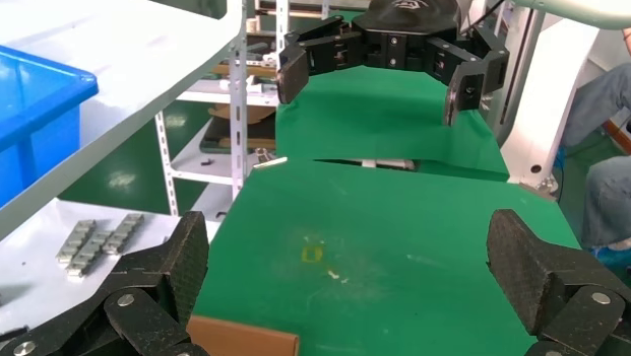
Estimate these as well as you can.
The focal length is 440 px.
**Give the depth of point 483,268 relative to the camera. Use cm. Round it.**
67 centimetres, roughly.

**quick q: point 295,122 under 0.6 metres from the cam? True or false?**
False

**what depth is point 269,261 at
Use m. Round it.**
Its depth is about 0.67 metres.

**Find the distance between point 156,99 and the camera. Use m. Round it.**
Approximately 0.47 metres.

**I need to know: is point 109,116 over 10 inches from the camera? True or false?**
True

